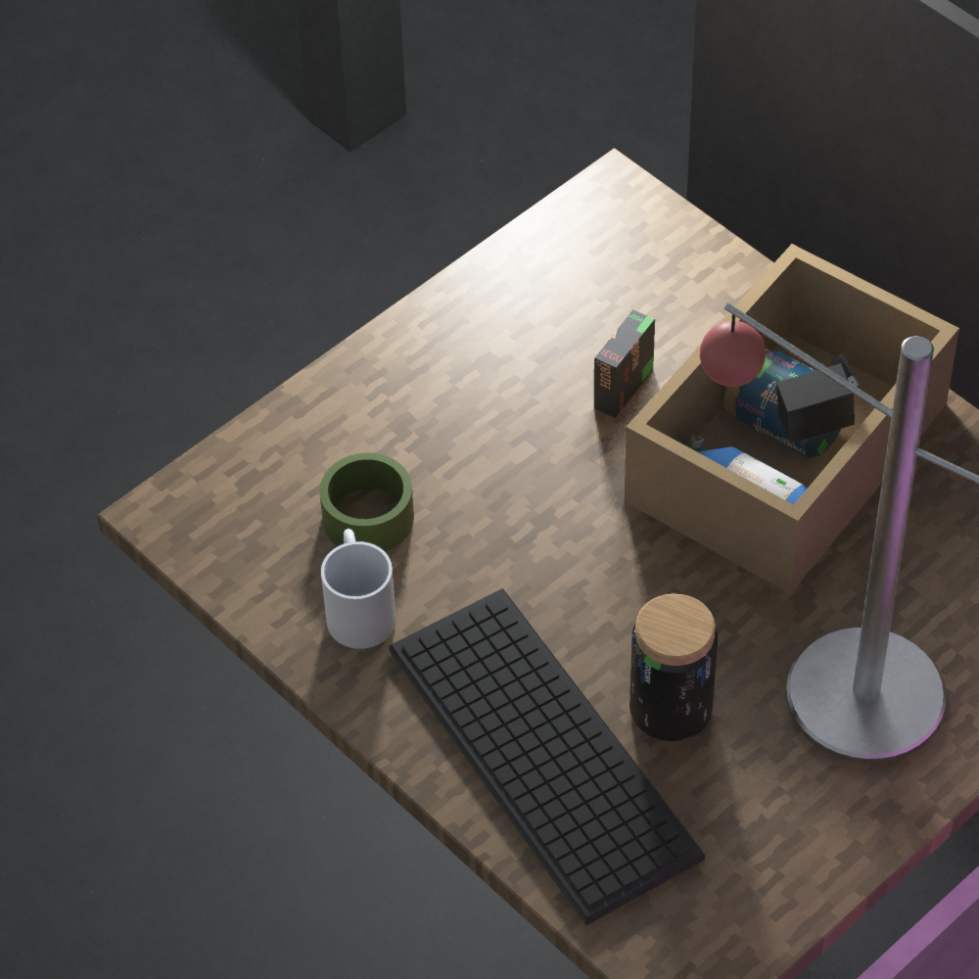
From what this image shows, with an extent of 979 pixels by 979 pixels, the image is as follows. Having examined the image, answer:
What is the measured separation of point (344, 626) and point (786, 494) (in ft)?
1.493

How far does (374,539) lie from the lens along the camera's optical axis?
2.819 meters

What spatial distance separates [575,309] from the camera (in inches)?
119.42

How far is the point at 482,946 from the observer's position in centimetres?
346.1

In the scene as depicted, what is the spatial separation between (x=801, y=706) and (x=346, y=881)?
0.992 meters

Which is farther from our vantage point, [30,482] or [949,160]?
[30,482]

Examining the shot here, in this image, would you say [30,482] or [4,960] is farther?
[30,482]

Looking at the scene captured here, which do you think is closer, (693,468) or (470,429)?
(693,468)

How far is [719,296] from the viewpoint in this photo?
9.976 ft

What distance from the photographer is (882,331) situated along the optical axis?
9.527 feet

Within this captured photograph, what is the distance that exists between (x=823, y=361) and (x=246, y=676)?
106.8cm

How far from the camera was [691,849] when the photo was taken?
2604 mm

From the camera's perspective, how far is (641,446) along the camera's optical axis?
109.63 inches

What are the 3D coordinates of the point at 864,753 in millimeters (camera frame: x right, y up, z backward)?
(354, -249, -2664)

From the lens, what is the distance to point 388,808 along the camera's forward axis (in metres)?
3.585

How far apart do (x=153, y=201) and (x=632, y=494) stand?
1.601 m

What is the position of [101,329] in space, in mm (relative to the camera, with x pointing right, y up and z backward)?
(-563, 232, -4093)

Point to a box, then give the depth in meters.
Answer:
(815, 404), 2.769 meters
